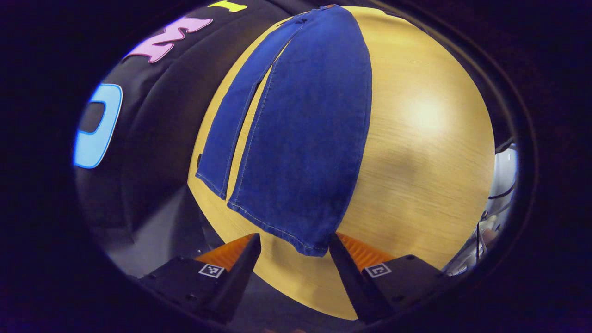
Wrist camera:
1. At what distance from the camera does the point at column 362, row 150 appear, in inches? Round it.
about 5 inches
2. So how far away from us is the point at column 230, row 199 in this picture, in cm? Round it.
about 26 centimetres
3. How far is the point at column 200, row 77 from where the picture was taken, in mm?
about 384 millimetres
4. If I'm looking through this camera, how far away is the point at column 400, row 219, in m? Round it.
about 0.11 metres
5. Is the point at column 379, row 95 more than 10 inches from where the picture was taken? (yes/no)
no
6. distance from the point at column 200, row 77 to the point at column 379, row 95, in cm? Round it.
about 63 centimetres
